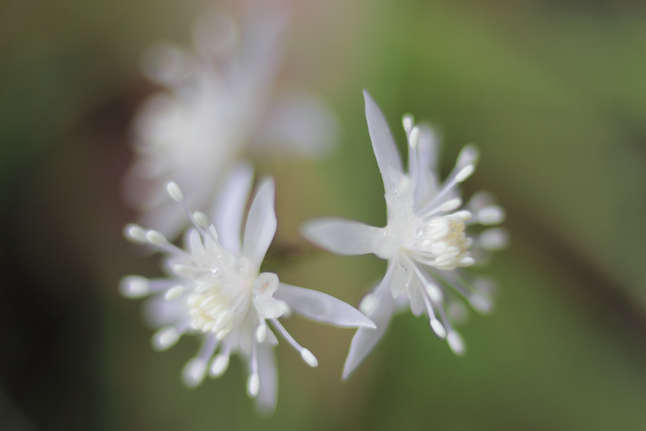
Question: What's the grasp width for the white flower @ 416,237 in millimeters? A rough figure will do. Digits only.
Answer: 10

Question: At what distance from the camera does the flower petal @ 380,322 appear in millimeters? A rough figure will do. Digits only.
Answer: 26

